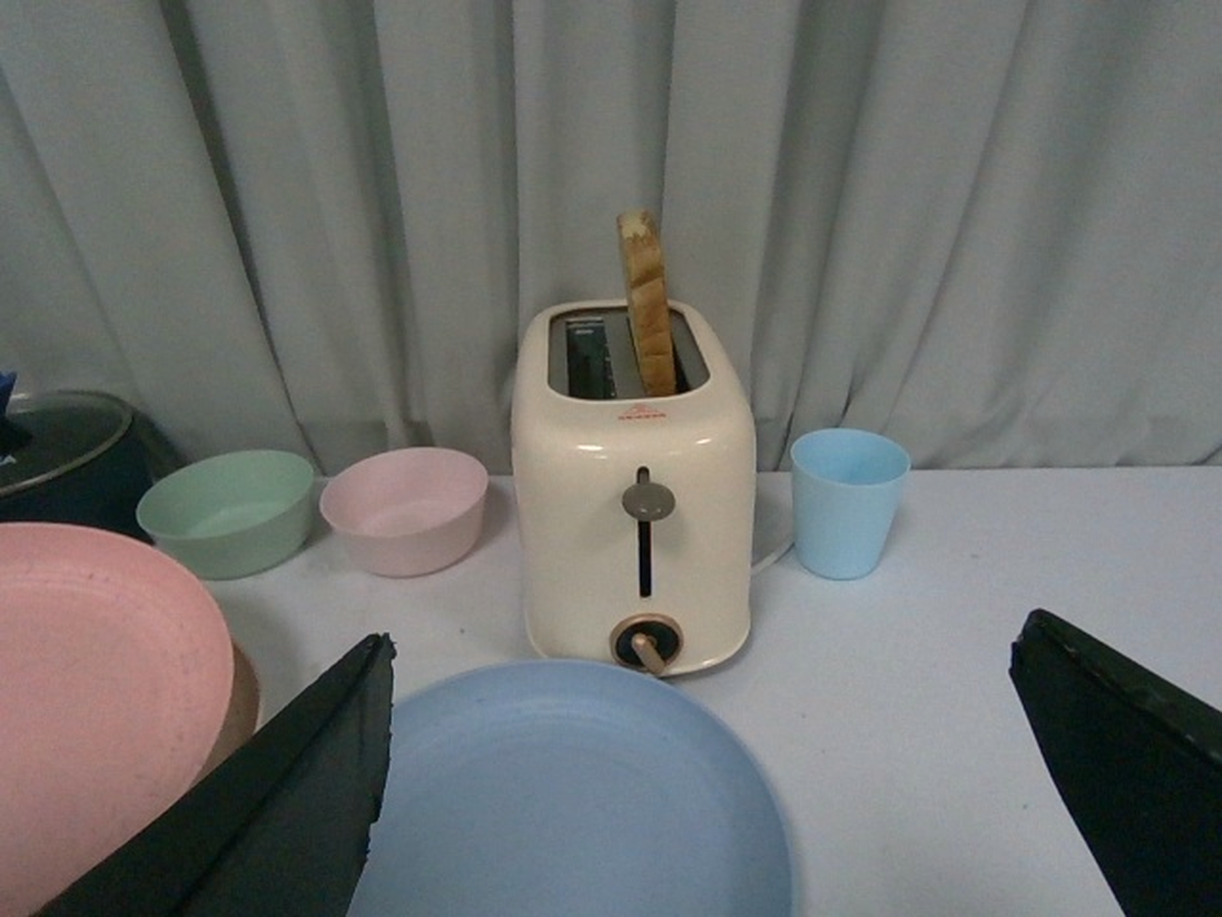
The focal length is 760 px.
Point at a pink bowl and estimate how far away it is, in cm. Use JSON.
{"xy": [405, 511], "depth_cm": 58.7}
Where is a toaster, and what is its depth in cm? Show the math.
Position in the image: (634, 486)
Edges: (516, 488), (755, 488)
Size in the image = 755 - 516 = 239 px
Physical size ≈ 12.3 cm
Distance from the camera = focal length * physical size / size in the image = 760 * 12.3 / 239 = 39.1 cm
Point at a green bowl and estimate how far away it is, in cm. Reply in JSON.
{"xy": [231, 491], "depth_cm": 58.5}
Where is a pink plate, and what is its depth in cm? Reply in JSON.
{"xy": [117, 650], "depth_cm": 39.8}
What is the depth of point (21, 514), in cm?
47.6
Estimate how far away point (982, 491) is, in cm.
61.3
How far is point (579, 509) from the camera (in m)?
0.38
